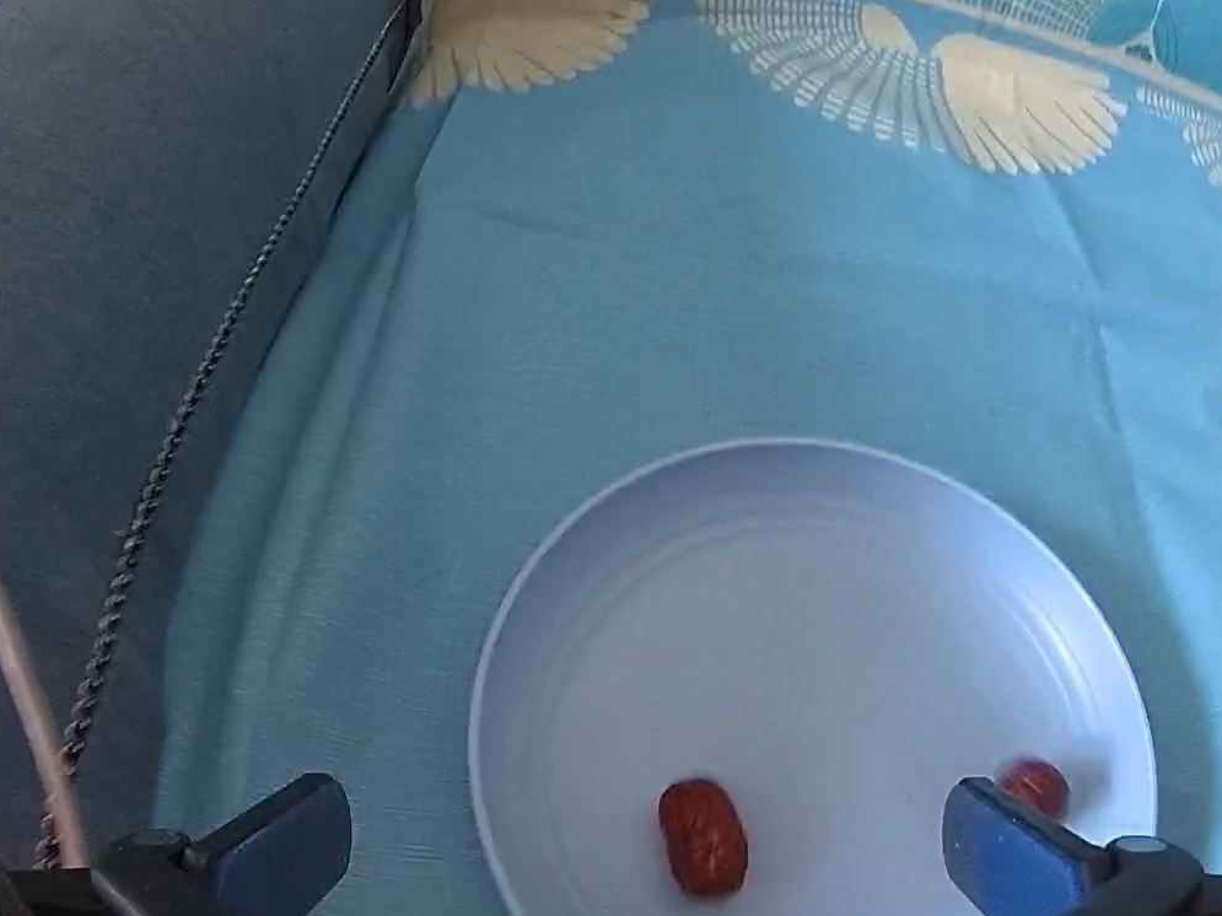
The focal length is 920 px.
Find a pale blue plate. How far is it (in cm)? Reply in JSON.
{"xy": [802, 529], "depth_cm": 28.5}
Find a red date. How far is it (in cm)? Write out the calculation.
Position in the image: (705, 835)
Endpoints: (692, 777), (717, 901)
Span in pixels = √((717 - 692)² + (901 - 777)²) = 126 px
Actual span ≈ 3.3 cm
Distance = focal length × actual span / span in pixels = 920 × 3.3 / 126 = 24.1 cm
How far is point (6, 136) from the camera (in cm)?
17.1
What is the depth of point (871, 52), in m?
0.461
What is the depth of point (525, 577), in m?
0.247
